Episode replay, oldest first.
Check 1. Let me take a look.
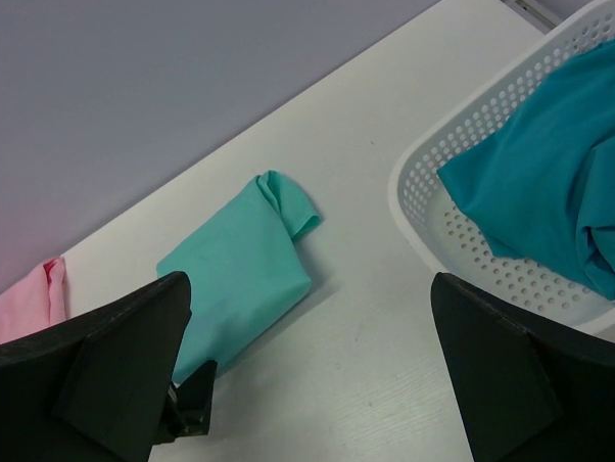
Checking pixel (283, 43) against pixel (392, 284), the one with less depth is pixel (392, 284).
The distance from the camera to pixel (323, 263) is 51.3 cm.
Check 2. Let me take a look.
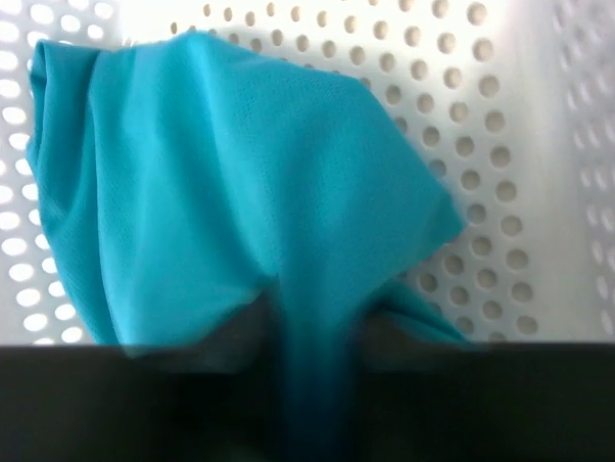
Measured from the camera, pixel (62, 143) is 17.2 cm away.
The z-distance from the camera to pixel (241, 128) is 12.9 cm.
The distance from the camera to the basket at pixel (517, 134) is 12.5 cm.
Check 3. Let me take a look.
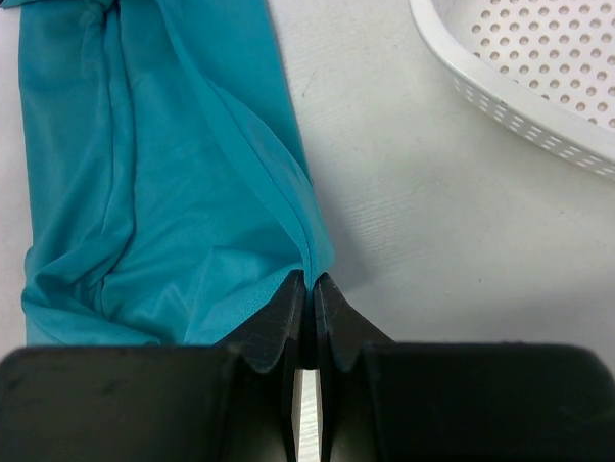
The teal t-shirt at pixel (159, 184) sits 32.3 cm from the camera.
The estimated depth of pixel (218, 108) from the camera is 31.5 cm.
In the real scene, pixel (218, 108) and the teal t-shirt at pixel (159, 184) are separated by 7.6 cm, point to point.
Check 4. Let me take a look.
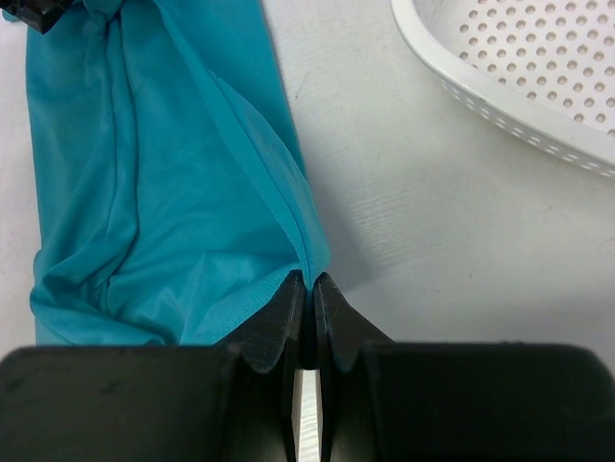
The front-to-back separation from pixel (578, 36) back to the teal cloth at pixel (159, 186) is 6.9 cm.
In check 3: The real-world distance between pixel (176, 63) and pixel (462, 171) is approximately 24.7 cm.
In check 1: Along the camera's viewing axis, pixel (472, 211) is 41.1 cm out.
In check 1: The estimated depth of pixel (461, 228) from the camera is 44.2 cm.
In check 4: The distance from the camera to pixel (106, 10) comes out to 34.9 cm.
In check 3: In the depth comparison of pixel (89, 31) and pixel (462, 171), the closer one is pixel (462, 171).
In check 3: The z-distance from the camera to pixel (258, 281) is 28.4 cm.
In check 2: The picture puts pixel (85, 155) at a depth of 17.4 cm.
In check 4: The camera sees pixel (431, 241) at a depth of 26.7 cm.
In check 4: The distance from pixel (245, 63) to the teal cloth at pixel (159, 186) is 12.0 cm.
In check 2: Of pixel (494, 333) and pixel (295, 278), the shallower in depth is pixel (295, 278).
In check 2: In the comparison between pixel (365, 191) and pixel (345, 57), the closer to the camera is pixel (365, 191).
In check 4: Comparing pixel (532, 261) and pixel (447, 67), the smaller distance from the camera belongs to pixel (447, 67).
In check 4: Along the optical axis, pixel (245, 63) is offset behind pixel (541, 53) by 5.1 cm.
